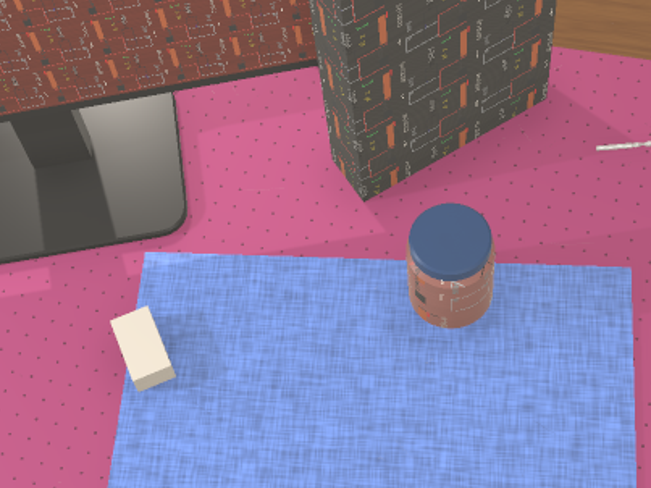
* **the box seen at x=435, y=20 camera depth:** 104.2 cm.
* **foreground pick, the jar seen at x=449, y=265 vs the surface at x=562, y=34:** The jar seen at x=449, y=265.
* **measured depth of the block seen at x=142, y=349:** 112.3 cm.
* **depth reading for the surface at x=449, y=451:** 108.5 cm.
